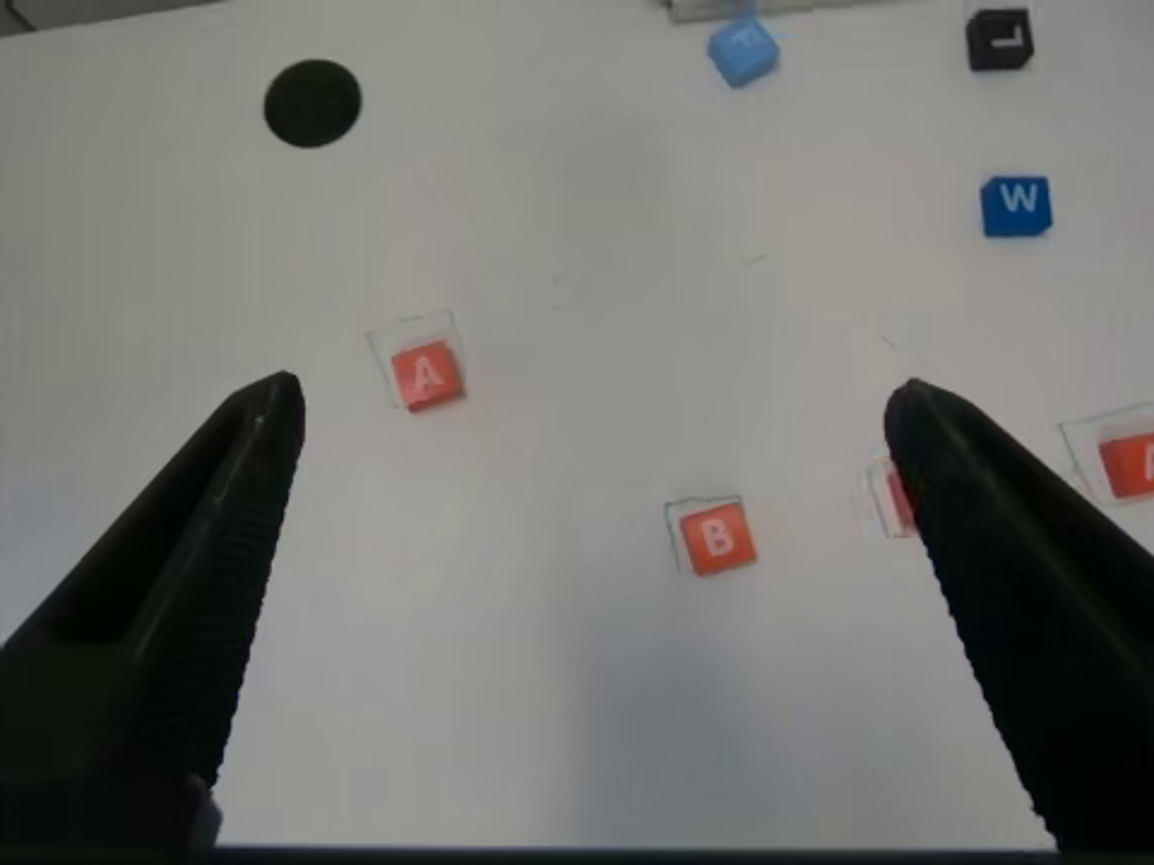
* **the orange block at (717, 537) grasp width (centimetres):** 3.2
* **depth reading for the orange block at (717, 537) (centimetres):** 39.0
